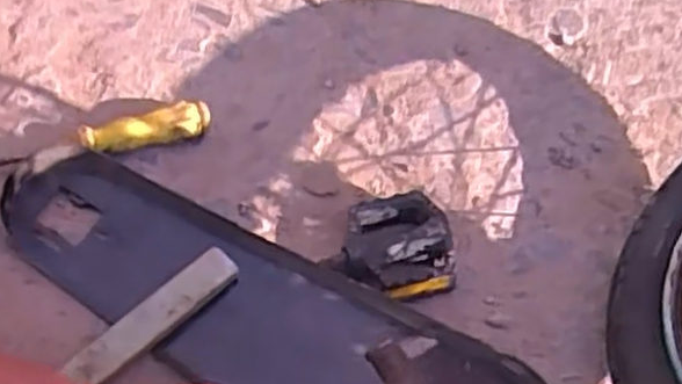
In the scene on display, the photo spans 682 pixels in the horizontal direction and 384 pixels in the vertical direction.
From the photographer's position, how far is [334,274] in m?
0.634

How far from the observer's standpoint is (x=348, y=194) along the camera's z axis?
0.695m

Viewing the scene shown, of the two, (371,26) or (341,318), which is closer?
(341,318)

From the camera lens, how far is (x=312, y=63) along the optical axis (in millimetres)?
745

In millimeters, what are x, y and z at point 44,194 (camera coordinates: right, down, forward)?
(-226, 1, 633)

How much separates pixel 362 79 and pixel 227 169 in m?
0.150

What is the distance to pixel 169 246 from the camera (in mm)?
630

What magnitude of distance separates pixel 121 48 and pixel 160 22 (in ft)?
0.145

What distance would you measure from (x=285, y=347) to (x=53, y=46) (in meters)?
0.330

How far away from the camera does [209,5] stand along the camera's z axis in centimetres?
77.2

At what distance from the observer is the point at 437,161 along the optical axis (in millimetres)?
721

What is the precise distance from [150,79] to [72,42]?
7.7 cm

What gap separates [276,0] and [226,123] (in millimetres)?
147

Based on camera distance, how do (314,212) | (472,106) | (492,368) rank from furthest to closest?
1. (472,106)
2. (314,212)
3. (492,368)

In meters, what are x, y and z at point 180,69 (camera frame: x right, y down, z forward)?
(-0.138, -0.105, 0.732)

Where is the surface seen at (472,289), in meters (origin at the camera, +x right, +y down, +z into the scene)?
(0.099, 0.075, 0.659)

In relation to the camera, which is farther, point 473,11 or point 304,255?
point 473,11

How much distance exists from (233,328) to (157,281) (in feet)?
0.220

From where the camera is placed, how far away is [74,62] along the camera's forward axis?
2.358 feet

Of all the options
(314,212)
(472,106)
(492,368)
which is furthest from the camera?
(472,106)

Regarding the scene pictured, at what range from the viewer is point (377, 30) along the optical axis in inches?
30.43

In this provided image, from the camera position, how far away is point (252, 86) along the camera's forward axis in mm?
719

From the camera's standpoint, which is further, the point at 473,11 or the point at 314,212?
the point at 473,11
